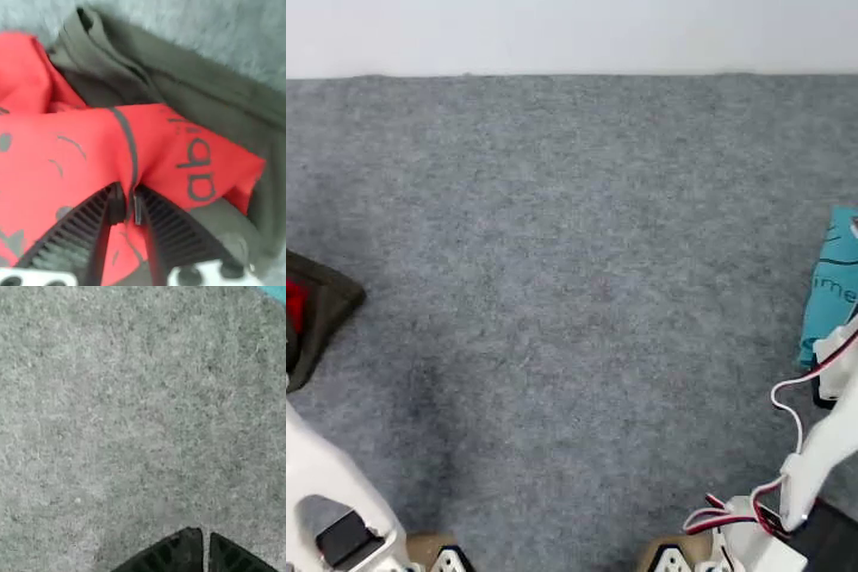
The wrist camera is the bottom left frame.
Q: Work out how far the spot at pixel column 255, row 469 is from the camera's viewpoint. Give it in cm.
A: 21.1 cm
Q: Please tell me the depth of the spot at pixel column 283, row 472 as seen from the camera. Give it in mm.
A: 209 mm
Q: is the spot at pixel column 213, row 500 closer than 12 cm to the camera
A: no
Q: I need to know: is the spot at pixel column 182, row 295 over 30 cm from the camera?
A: no
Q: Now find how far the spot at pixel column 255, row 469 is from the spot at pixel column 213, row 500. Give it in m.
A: 0.025 m
